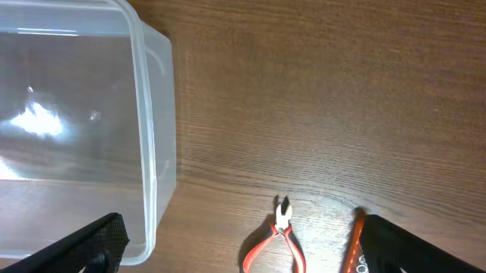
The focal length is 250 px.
The container at x=88, y=114 gets reached by a sideways scan starting at the image centre if the scan goes which way, left or right?
[A] right
[B] left
Answer: B
Would the NumPy slice img[:, img.shape[1] // 2:] include the part of the container at x=88, y=114?
[A] no
[B] yes
Answer: A
Hand placement for shoving the pliers at x=281, y=228 toward the gripper: left or right side of it, from the camera's view?
[A] left
[B] right
Answer: B
